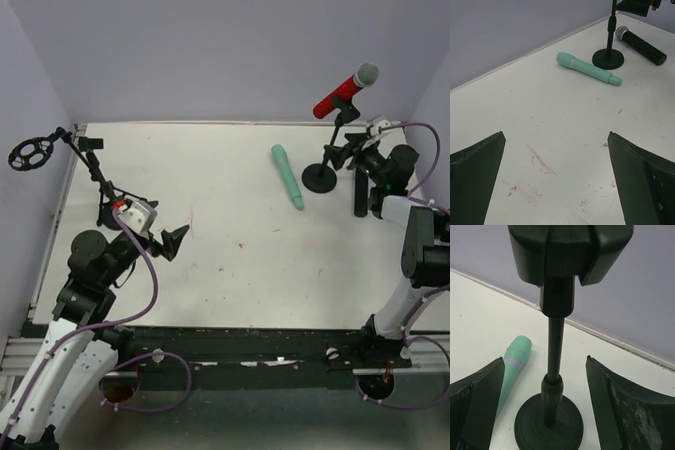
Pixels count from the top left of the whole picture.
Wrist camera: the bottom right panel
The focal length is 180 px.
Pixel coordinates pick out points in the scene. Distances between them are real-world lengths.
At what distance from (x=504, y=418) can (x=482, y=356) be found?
5.59 inches

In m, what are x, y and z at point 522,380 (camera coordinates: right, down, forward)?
(-0.076, 0.082, 0.346)

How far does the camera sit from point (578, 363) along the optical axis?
38.6 centimetres

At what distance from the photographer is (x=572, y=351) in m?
0.406

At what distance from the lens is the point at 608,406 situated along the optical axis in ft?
0.311

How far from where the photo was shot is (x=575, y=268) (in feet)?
0.216

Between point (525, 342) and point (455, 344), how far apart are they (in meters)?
0.167

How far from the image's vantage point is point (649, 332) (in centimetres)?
40.0

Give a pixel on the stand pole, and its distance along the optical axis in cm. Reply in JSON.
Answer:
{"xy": [554, 346], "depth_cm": 14.2}

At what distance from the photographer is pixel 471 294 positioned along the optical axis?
1.717ft

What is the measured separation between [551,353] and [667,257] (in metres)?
0.272

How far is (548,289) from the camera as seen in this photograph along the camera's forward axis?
0.329ft

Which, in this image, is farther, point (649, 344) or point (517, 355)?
point (649, 344)

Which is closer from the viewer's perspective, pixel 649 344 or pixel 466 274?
pixel 649 344

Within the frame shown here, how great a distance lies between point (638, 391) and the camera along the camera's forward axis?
8.1 cm

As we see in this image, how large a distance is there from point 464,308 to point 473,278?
0.157 m

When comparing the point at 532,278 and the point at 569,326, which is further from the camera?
the point at 569,326

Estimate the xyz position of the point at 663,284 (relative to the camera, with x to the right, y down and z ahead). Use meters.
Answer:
(0.176, -0.092, 0.328)
